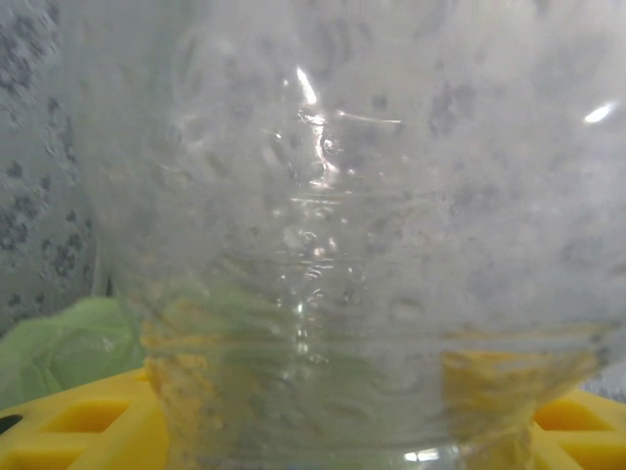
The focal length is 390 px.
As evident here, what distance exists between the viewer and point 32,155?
283 millimetres

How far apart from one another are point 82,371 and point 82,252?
180 millimetres

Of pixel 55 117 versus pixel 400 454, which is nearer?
pixel 400 454

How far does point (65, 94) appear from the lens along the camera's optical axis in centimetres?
28.5

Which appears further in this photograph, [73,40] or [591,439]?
[73,40]

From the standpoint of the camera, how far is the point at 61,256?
1.207ft

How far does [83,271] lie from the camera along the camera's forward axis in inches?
16.42

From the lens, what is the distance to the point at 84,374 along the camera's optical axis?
10.35 inches

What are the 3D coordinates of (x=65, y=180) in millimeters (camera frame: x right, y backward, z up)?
(-217, -327, 47)

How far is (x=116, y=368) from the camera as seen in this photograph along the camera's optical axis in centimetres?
28.9

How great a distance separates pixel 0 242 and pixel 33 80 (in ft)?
0.418

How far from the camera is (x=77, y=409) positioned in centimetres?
6.8

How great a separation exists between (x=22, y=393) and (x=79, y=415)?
0.657 feet

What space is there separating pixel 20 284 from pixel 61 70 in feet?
0.622

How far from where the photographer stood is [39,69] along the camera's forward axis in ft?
0.838

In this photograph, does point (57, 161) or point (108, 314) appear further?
point (57, 161)

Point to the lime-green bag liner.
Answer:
(59,343)

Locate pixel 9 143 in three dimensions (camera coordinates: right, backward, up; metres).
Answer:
(-0.211, -0.260, 0.063)
